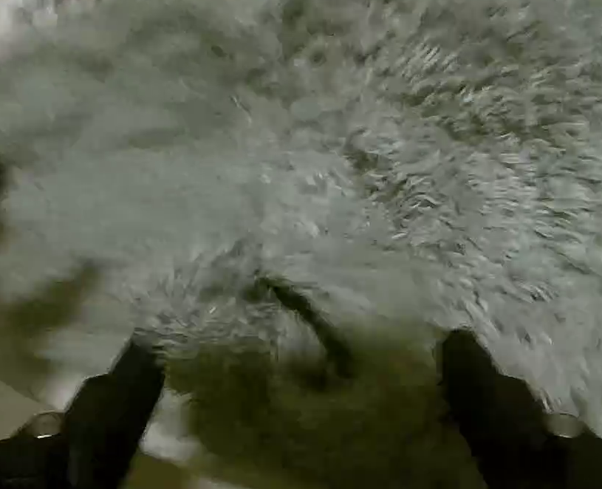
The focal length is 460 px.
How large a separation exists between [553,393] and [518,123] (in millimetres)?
83

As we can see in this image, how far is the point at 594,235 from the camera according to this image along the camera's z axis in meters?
0.12

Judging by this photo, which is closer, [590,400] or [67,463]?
[67,463]

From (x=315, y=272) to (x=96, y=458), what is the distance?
90 millimetres

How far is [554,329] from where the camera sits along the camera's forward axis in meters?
0.12

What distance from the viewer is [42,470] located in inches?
2.69

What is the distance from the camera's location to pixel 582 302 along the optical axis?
0.12 m

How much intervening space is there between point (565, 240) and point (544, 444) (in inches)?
2.73

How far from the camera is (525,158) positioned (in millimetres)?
126

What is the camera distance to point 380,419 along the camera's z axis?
0.443 ft

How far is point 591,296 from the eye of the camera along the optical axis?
0.12 meters

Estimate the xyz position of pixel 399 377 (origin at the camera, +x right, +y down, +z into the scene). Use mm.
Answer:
(30, 41, 135)

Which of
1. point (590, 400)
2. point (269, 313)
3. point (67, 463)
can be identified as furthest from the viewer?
point (269, 313)

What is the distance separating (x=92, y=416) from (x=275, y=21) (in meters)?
0.15

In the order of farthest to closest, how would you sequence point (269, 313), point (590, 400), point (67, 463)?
point (269, 313) → point (590, 400) → point (67, 463)

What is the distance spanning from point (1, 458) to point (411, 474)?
0.11 meters

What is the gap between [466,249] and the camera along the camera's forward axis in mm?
133

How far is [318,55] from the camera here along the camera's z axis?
15.5cm

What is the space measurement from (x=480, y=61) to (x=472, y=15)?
0.061ft

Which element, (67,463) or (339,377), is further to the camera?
(339,377)

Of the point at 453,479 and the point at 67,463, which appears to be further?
the point at 453,479

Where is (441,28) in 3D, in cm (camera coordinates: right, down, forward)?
(4.8, -7.3, 13.8)

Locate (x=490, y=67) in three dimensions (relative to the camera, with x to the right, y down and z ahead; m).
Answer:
(0.061, -0.056, 0.131)
